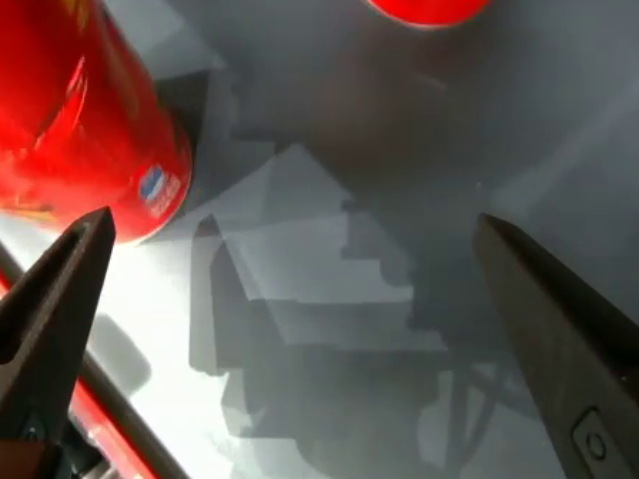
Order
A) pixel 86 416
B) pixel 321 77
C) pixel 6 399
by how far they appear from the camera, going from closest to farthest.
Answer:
pixel 6 399 → pixel 86 416 → pixel 321 77

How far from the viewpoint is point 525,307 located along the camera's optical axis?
10.3 centimetres

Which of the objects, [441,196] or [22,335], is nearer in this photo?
[22,335]

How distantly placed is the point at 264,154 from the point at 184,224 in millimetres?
47

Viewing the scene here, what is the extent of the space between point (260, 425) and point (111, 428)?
0.059 metres

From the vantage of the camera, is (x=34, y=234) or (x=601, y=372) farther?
(x=34, y=234)

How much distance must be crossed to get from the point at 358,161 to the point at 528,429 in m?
0.129

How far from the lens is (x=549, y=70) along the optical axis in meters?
0.229

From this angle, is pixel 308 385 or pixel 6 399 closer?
pixel 6 399

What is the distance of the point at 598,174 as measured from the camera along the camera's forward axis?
0.221 meters

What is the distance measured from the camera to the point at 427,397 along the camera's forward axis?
0.192m

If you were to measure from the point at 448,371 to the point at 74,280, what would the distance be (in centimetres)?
15.3

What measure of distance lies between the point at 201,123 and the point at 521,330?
159 mm

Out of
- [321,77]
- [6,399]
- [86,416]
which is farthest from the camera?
[321,77]

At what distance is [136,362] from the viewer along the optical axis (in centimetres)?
18.3

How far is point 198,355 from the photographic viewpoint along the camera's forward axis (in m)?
0.186

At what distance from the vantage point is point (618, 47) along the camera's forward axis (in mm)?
234

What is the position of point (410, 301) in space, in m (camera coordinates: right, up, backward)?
(0.037, -0.026, -0.200)

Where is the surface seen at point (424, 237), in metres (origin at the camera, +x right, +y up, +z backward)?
(0.044, 0.001, -0.206)

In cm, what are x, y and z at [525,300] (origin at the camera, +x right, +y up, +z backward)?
(4.3, -1.3, -10.3)

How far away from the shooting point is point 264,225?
0.654 feet

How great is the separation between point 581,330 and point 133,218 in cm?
14.2

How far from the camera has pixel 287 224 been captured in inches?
7.90
